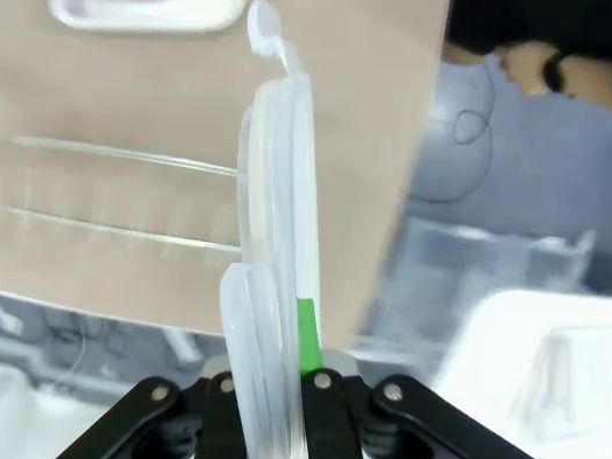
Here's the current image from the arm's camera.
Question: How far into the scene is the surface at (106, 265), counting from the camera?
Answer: The camera is 47.1 centimeters from the surface at (106, 265).

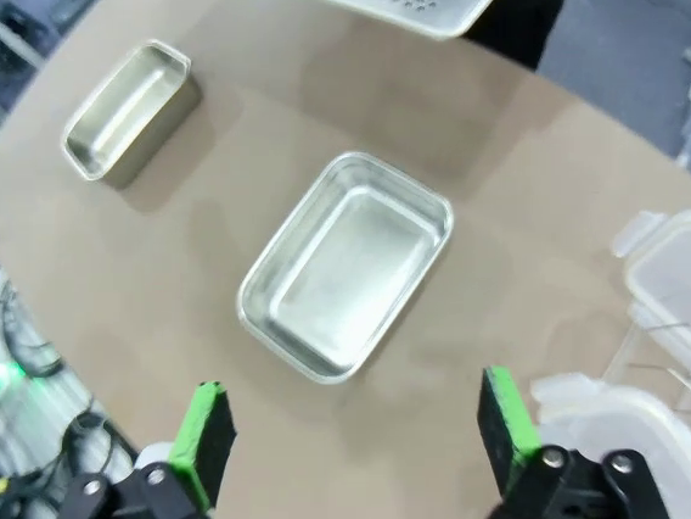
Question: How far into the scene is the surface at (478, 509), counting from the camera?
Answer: The camera is 34.8 centimeters from the surface at (478, 509).

